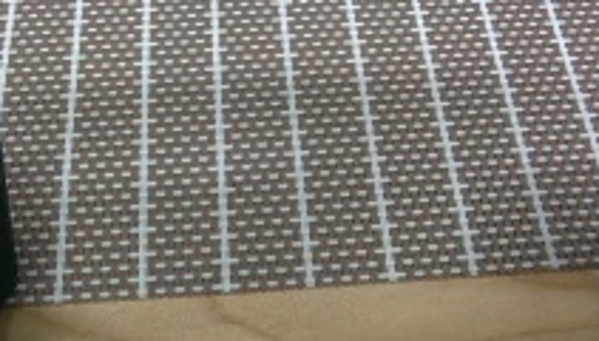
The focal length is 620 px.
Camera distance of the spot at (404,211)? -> 10.2cm.
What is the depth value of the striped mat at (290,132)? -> 10.6cm.
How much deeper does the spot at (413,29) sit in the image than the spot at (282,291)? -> 2.0cm.
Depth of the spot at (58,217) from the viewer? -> 9.8cm.
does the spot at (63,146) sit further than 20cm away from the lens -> No.
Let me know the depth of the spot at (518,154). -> 10.8cm.
